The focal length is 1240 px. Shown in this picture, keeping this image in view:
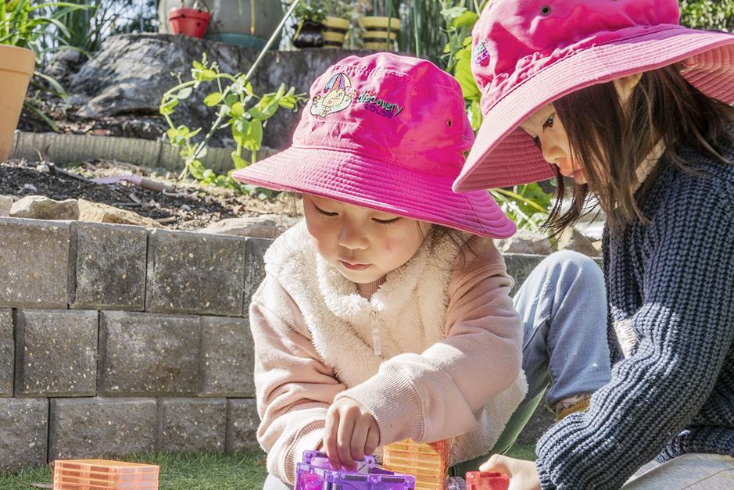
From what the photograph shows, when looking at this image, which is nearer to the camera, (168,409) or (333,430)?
(333,430)

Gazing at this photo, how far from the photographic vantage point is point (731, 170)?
2.11 meters

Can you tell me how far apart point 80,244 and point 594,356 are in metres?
1.43

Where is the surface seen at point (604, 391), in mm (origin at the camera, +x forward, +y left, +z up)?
(2065, -400, -247)

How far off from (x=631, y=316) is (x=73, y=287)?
1.71 metres

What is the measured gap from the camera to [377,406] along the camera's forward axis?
90.6 inches

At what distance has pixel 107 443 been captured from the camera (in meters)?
3.38

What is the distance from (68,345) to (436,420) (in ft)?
4.42

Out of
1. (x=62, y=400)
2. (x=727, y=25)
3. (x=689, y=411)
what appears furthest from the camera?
(x=727, y=25)

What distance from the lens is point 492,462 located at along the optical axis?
237cm

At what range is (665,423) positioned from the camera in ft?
6.59

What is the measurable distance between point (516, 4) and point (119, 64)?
19.3ft

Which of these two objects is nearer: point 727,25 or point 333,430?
point 333,430

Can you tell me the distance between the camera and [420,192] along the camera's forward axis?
2.49 meters

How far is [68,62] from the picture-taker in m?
8.44

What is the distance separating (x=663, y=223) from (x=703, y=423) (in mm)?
388

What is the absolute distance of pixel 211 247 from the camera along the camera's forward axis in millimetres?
3610

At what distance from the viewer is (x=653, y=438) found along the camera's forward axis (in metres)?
2.02

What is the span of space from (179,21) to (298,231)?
18.8 ft

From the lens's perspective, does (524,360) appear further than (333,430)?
Yes

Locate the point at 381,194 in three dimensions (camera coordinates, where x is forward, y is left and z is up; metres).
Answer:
(2.43, -0.03, 0.10)

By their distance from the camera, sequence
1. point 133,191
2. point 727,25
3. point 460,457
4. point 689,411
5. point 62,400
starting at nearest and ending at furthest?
point 689,411 < point 460,457 < point 62,400 < point 133,191 < point 727,25

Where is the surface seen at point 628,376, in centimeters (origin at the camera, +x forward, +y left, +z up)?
(203, -43, -22)
